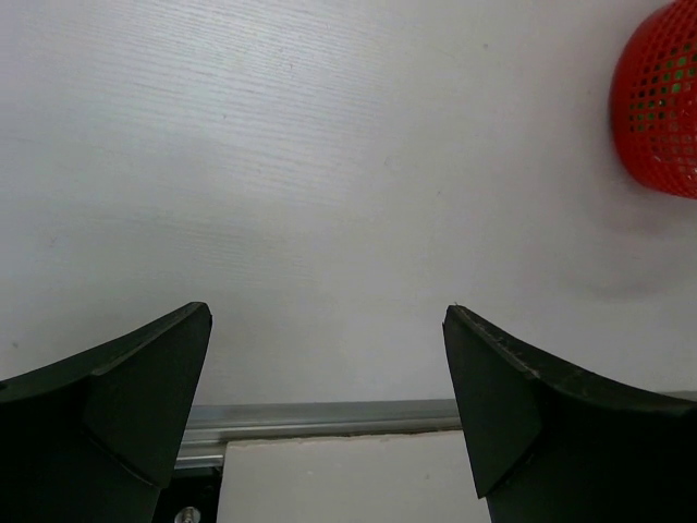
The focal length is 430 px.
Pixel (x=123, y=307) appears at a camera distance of 11.3 inches.
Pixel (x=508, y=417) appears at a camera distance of 3.6 inches.
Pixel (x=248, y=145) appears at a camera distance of 11.4 inches.
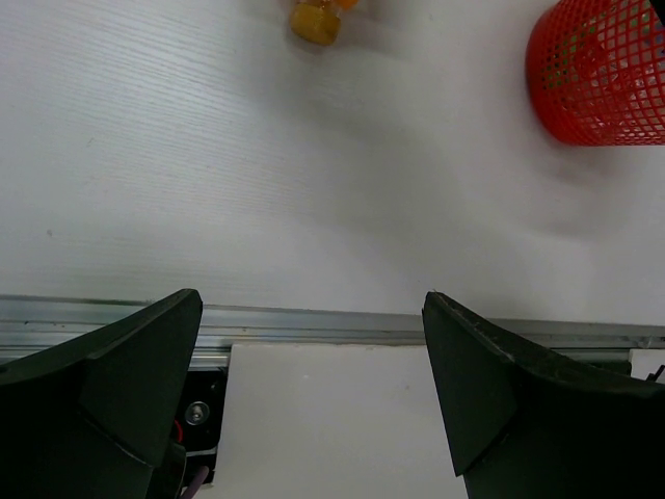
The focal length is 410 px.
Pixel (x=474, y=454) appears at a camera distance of 3.9 inches.
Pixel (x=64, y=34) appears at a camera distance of 11.1 inches.
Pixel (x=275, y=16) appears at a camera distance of 13.4 inches.
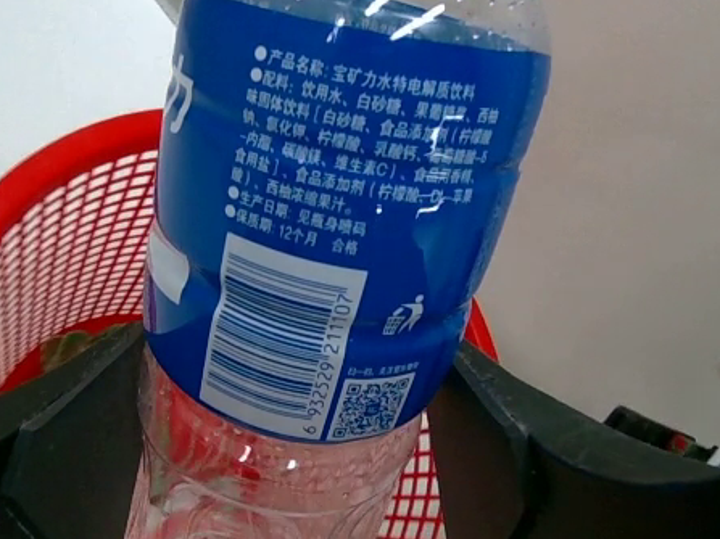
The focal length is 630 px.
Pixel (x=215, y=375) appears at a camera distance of 4.2 inches.
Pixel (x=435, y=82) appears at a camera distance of 3.3 inches.
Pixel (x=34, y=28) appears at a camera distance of 18.4 inches.
